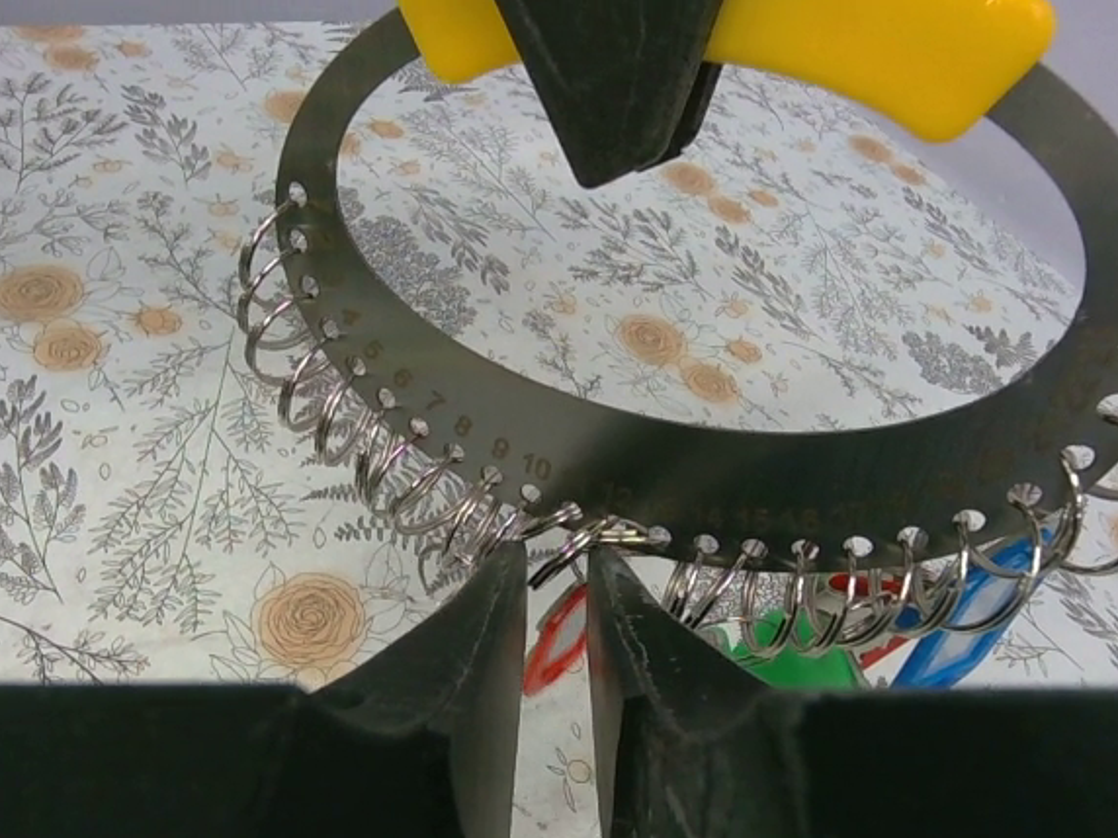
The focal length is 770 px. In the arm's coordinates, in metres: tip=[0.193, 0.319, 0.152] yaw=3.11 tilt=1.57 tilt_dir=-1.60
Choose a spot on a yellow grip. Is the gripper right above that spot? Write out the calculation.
Yellow grip: pixel (927, 57)
Going straight down, the gripper lands at: (554, 563)
Gap right in the image ≈ 0.026 m
Gap up in the image ≈ 0.013 m
Image right, in the arm's axes = (cos(yaw), sin(yaw)) = (cos(3.11), sin(3.11)) = (-1.000, 0.032)
Image up, in the arm's axes = (-sin(yaw), cos(yaw)) = (-0.032, -1.000)
Move = gap right * image right + gap up * image up = 0.026 * (-1.000, 0.032) + 0.013 * (-0.032, -1.000) = (-0.026, -0.012) m
Goal = tip + move = (0.193, 0.319) + (-0.026, -0.012) = (0.167, 0.307) m
Length of the move = sqrt((-0.026)^2 + (-0.012)^2) = 0.029 m
Lined up (within 0.02 m)? 0.029 >= 0.02, so no
